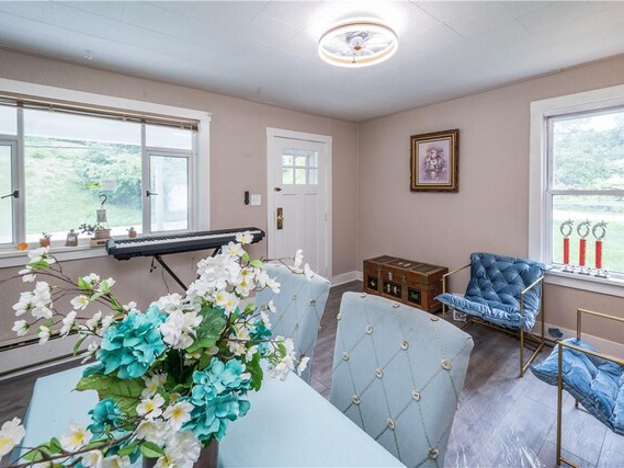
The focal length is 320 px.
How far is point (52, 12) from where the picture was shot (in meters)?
1.96

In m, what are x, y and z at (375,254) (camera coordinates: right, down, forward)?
(0.92, 0.30, 4.64)

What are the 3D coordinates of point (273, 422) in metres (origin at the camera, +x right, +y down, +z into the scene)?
(-0.11, 0.55, 0.94)

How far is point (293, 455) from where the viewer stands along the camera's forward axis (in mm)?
820

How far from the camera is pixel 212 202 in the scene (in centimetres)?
343

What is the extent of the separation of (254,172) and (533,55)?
109 inches

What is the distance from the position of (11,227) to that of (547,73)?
461cm

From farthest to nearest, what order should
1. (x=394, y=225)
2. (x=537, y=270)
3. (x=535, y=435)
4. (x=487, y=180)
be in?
(x=394, y=225) → (x=487, y=180) → (x=537, y=270) → (x=535, y=435)

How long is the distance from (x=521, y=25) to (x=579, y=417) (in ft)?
8.08

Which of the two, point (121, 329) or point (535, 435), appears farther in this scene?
point (535, 435)

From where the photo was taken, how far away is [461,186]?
3.55 m

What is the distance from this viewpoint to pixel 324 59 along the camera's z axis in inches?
91.8

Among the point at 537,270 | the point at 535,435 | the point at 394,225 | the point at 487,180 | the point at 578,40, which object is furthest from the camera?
the point at 394,225

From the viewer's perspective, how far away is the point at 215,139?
3.42 meters

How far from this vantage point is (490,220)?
3.32m

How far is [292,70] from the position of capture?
2771mm

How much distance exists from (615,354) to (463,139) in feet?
7.75

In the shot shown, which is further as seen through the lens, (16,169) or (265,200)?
(265,200)

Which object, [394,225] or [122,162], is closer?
[122,162]

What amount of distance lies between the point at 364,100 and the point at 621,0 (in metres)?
2.18

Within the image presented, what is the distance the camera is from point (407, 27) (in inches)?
80.7

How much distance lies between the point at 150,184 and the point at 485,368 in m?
3.33

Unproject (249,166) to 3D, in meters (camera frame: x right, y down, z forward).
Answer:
(-0.71, -0.78, 3.69)
